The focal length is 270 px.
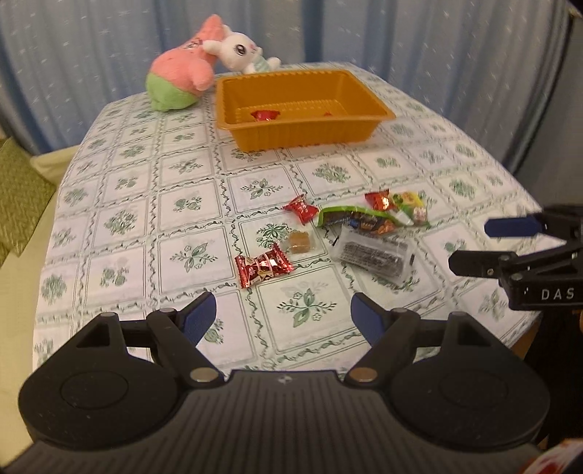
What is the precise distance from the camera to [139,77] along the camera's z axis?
2.441 feet

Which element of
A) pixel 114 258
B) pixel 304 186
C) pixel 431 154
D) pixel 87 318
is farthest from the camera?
pixel 431 154

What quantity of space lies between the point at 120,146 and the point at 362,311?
0.511 metres

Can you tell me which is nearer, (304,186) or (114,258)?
(114,258)

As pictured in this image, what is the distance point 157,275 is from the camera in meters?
0.269

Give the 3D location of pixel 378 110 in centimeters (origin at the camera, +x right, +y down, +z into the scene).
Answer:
(15.3, -19.7, 39.6)

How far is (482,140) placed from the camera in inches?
40.03

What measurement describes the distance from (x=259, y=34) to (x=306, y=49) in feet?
0.542

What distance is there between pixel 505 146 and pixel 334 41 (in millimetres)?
950

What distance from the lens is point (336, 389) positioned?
0.181 ft

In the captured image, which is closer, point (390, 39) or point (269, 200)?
point (269, 200)

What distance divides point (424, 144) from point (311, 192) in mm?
261

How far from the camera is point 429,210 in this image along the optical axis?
32.5 cm

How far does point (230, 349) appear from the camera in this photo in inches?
8.74

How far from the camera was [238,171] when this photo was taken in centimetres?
37.6

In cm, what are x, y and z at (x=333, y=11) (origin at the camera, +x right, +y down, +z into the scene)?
(15.9, -69.9, 64.9)

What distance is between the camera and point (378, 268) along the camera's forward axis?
0.258 m
